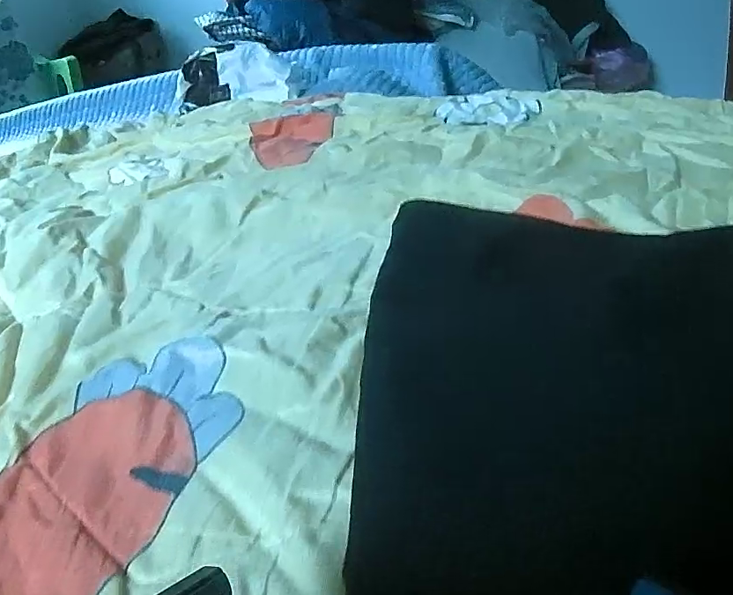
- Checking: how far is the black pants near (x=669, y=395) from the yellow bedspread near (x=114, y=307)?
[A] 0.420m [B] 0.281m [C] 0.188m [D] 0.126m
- [B] 0.281m
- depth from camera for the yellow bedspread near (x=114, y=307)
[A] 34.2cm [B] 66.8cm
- [A] 34.2cm
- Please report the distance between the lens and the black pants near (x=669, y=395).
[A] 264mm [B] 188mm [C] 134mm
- [B] 188mm
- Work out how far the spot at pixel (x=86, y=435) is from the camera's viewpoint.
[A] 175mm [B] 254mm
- [B] 254mm
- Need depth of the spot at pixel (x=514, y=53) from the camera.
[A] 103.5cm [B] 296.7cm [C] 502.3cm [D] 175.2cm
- [D] 175.2cm
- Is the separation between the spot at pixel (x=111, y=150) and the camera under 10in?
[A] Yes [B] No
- [B] No
